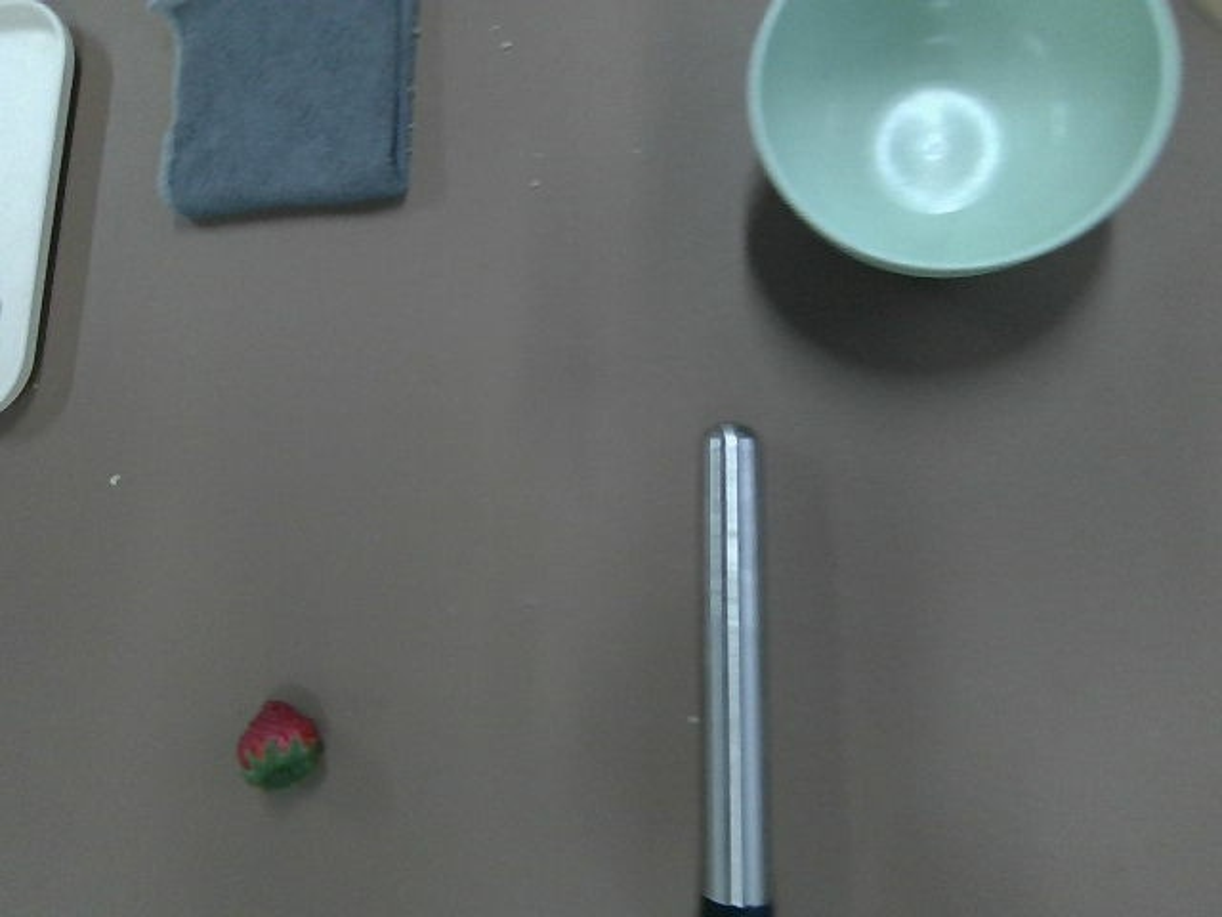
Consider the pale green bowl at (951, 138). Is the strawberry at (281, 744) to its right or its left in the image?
Left
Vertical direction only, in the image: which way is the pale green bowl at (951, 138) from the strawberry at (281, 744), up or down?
Up
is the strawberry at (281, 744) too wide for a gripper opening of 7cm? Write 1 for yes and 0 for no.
0
